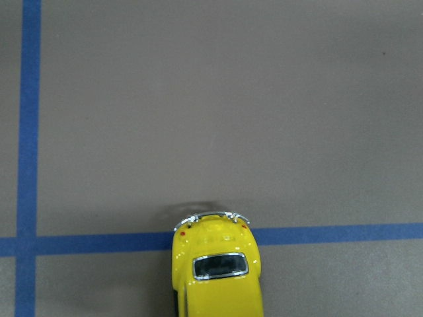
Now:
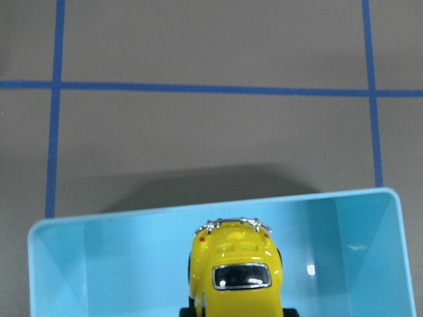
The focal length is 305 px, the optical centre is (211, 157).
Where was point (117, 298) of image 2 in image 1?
out of view
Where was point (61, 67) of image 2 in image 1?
[36, 206]
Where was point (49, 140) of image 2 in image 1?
out of view
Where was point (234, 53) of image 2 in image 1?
[388, 159]
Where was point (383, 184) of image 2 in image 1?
out of view
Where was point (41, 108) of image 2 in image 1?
out of view
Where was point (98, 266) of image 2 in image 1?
out of view
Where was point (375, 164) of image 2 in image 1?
out of view
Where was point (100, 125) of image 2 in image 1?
out of view
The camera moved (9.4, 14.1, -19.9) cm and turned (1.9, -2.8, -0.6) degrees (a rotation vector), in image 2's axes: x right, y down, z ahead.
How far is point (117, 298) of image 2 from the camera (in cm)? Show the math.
In image 1: out of view, so can't triangulate
Depth ≈ 34.4 cm
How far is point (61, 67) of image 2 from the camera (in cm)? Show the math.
In image 1: (36, 206)
Lens distortion: small
With the camera's turn undone = (36, 206) rotated by (-1.9, 2.8, 0.6) degrees = (54, 213)
Parallax in y = 213 − 67 = 146 px
Pixels from centre = 213 − 157 = 56 px
Depth = (focal length × move down − pixels from centre × move ahead) ÷ parallax = (305 × 14.1 − 56 × (-19.9)) ÷ 146 = (4300.5 − (-1114.4)) ÷ 146 = 5414.9 ÷ 146 = 37.1 cm
